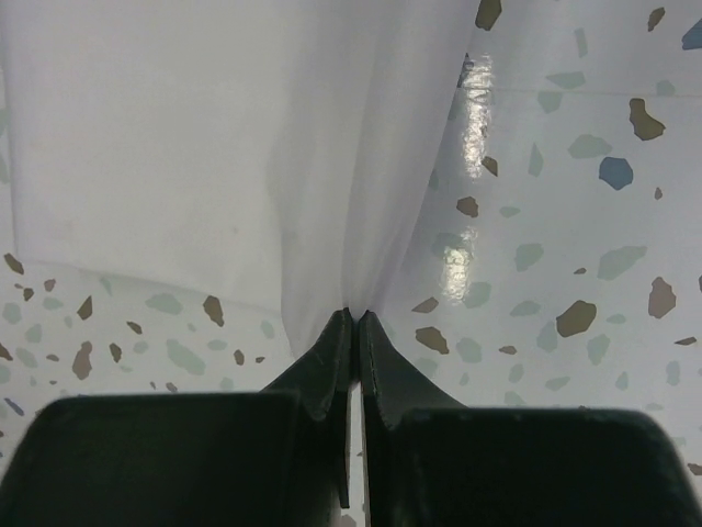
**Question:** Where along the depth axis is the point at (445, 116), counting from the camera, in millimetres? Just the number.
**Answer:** 186

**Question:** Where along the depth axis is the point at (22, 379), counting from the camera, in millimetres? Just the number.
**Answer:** 281

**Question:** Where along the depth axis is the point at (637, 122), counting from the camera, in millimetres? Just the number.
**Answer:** 176

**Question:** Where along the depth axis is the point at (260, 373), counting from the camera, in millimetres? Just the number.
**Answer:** 251

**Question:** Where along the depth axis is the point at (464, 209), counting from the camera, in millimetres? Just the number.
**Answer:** 199

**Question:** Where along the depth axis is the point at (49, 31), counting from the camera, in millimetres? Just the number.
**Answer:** 193

